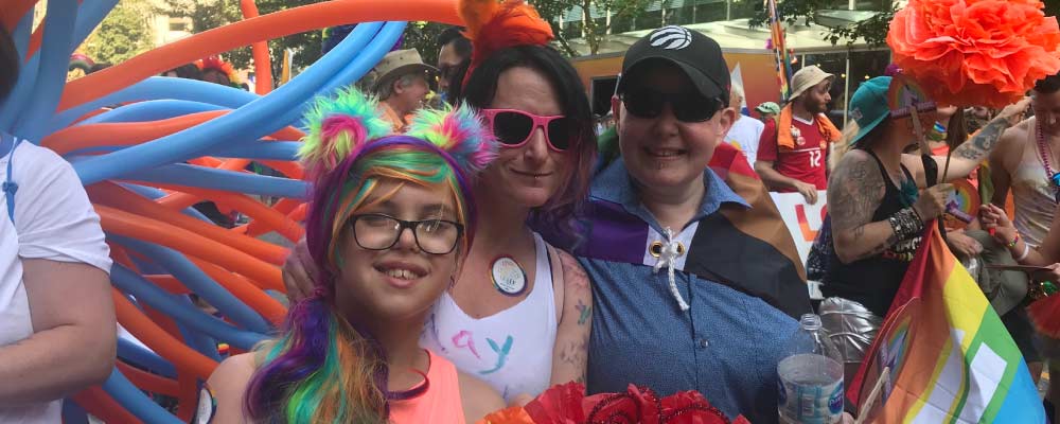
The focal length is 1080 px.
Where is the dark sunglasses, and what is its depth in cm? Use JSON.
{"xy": [675, 102], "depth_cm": 160.6}
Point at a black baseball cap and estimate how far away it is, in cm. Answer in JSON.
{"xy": [682, 56], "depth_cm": 160.9}
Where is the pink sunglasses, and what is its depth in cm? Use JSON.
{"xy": [526, 125], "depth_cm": 152.8}
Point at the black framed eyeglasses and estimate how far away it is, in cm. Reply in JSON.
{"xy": [394, 227], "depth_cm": 129.3}
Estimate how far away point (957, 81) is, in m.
1.86
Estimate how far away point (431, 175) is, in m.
1.31
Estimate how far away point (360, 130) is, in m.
1.31
